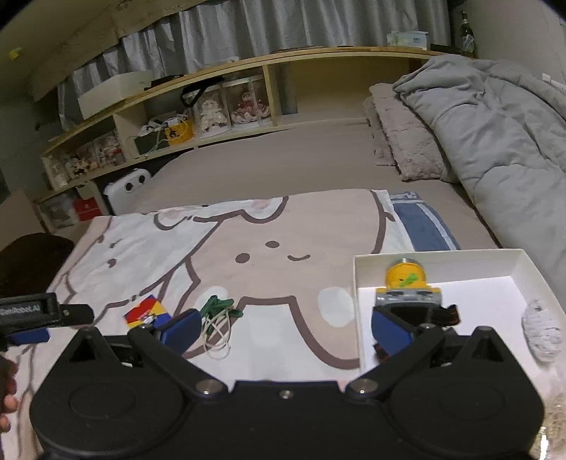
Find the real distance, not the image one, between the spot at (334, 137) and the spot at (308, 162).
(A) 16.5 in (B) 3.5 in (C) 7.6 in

(C)

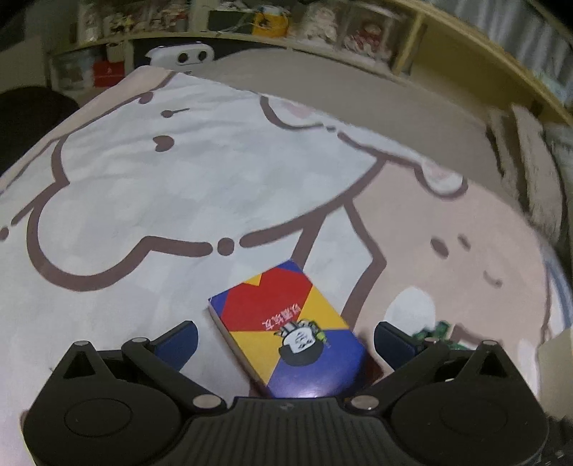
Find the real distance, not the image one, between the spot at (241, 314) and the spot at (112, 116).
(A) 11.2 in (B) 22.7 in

(A)

